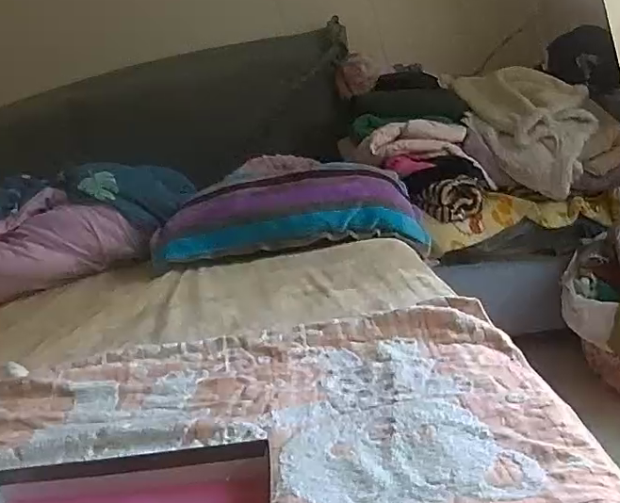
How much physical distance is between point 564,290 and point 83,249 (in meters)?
1.291

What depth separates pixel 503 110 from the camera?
5.707ft

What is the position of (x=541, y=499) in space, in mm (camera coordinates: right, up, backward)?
(201, -188, -422)

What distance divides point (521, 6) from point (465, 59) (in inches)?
14.67

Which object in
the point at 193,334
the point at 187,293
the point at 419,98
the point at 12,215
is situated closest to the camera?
the point at 193,334

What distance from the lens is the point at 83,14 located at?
216.8cm

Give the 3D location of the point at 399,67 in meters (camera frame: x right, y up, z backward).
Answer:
(0.360, 0.702, -2.108)

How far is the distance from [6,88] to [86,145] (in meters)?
0.533

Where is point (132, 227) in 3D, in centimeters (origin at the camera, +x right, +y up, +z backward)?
(-45.1, 7.0, -144.8)

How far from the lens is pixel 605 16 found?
175.2 centimetres

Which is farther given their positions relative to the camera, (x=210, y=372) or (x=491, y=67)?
(x=491, y=67)

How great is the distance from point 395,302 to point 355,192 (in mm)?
478

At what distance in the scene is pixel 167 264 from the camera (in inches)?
51.99

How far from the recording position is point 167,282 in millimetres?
1259

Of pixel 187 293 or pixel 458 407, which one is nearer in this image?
pixel 458 407

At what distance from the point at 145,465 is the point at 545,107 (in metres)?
1.622

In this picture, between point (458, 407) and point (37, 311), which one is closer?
point (458, 407)

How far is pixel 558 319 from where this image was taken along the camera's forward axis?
164.9 cm

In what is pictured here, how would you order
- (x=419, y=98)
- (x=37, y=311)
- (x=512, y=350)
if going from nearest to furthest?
(x=512, y=350) → (x=37, y=311) → (x=419, y=98)

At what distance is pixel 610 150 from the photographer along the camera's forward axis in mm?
1607

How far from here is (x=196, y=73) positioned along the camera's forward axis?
2.143 meters

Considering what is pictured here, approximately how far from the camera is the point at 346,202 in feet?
4.406

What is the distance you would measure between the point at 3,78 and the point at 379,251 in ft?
6.074
